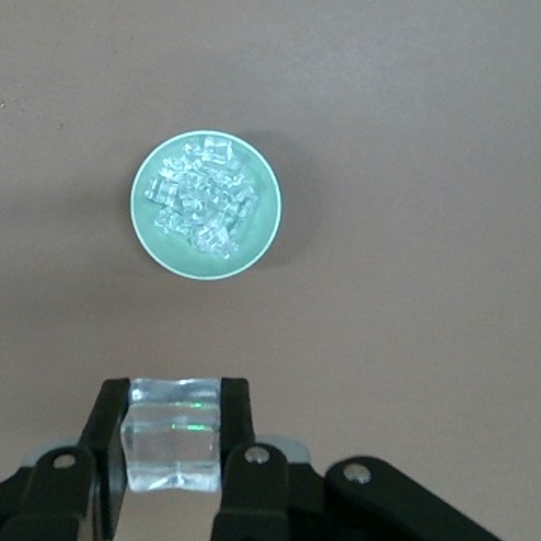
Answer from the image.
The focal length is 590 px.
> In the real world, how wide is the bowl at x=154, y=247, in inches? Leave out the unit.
5.4
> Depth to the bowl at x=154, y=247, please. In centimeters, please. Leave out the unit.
53.6
